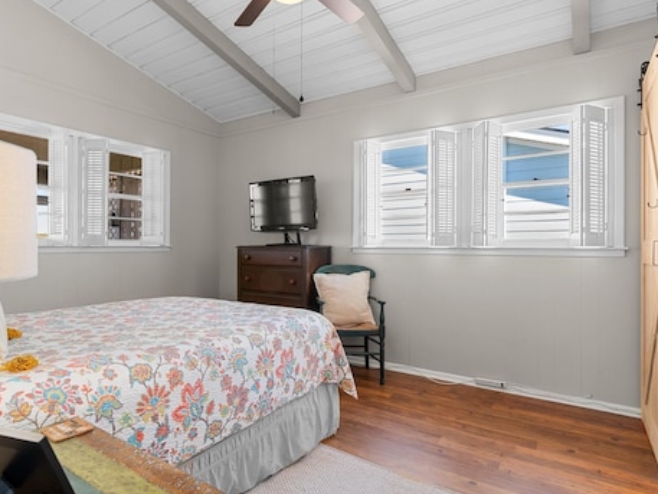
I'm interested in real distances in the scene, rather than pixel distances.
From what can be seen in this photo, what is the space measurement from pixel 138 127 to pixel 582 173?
4.01 m

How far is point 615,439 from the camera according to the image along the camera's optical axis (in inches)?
111

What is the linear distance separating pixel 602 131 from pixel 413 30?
1.60 meters

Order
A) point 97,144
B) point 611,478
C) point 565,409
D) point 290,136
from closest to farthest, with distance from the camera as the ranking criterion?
1. point 611,478
2. point 565,409
3. point 97,144
4. point 290,136

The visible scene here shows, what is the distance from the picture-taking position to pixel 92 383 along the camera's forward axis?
137cm

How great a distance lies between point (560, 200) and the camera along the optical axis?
3.61 metres

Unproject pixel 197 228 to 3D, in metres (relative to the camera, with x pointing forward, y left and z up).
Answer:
(5.12, 1.59, 0.22)

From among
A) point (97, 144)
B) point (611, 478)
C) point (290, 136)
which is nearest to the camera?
point (611, 478)

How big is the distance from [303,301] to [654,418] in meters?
2.62

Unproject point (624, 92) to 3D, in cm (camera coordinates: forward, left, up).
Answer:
(336, -205, 107)

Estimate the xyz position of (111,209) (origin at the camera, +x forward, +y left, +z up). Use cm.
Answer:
(427, 223, 38)

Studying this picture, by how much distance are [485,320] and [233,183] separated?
3.18 m

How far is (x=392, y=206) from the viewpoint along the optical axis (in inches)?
170

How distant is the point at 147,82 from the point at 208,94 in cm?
65

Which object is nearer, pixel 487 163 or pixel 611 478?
pixel 611 478

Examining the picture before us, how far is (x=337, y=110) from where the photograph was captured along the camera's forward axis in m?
4.55

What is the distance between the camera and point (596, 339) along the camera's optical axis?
11.2 feet

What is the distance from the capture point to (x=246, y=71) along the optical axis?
4194 millimetres

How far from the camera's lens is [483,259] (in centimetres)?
384

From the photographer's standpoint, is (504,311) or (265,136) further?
(265,136)

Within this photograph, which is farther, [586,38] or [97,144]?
[97,144]

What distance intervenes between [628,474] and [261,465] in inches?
74.6

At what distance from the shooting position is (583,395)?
3.43 meters
